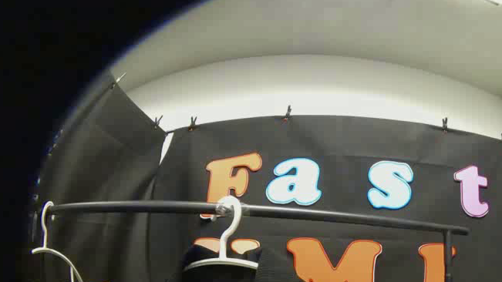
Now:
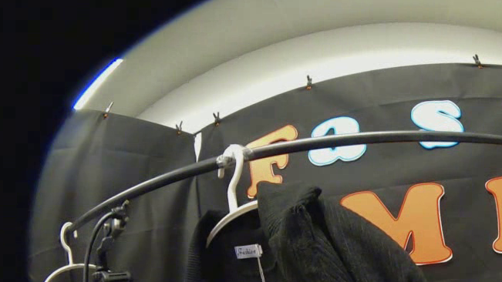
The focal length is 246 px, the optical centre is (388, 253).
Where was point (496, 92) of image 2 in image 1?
[451, 160]
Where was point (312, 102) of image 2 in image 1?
[284, 135]
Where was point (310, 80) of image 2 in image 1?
[289, 111]
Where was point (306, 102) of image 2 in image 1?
[279, 133]
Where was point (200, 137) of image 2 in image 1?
[171, 137]
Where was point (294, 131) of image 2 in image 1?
[260, 161]
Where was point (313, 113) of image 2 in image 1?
[281, 147]
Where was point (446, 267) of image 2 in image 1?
out of view
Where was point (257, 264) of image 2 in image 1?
out of view
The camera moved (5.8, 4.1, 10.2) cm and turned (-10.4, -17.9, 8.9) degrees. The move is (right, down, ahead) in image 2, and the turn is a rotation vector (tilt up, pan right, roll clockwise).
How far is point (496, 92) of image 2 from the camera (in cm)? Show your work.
Same point in image 1: (451, 160)
Lens distortion: too large to triangulate
Depth: about 86.8 cm
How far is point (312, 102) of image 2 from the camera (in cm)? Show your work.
Same point in image 1: (284, 135)
Lens distortion: too large to triangulate
Depth: about 97.8 cm
